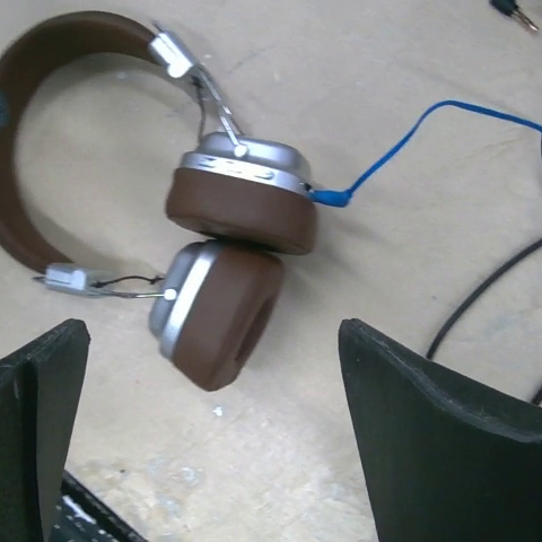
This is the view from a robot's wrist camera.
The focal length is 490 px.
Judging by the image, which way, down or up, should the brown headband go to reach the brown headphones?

down

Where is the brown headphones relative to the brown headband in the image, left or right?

right

